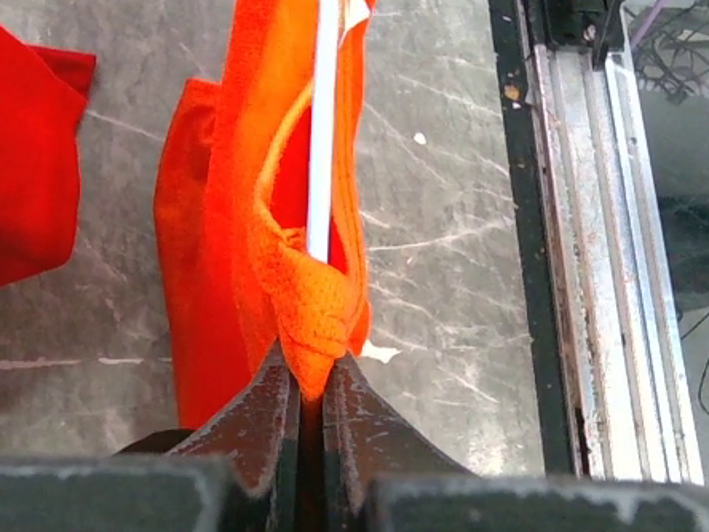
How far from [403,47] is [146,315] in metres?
0.305

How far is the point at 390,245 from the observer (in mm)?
485

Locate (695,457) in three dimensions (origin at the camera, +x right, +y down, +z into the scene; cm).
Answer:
(25.6, 14.5, 47.9)

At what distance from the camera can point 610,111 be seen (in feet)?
1.800

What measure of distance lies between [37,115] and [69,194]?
0.041 metres

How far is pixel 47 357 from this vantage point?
0.424m

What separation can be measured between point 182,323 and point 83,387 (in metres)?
0.084

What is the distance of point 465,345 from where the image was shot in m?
0.474

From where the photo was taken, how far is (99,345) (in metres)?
0.432

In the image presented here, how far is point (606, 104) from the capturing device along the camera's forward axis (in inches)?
21.66

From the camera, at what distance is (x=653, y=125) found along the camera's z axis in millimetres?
564

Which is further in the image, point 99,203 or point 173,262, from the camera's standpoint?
point 99,203

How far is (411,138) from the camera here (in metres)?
0.511

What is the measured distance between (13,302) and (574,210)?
43.7 centimetres

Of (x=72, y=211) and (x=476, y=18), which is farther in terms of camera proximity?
(x=476, y=18)

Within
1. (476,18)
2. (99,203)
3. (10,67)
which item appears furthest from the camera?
(476,18)

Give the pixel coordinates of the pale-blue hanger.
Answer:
(324, 63)

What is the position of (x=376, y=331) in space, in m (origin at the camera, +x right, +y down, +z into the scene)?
(0.015, 0.049, 0.465)
